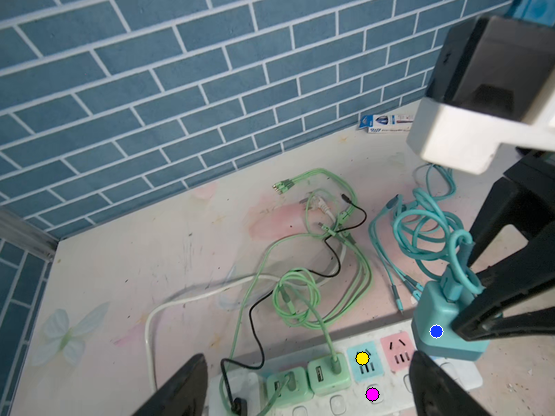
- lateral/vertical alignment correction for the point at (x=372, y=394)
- 2.9 in to the right, 7.0 in down.
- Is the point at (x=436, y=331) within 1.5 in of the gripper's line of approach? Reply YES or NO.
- NO.
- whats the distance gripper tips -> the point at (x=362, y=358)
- 8.4 in.
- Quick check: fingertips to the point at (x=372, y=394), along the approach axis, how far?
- 3.5 in.
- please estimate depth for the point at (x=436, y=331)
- 5.8 in.
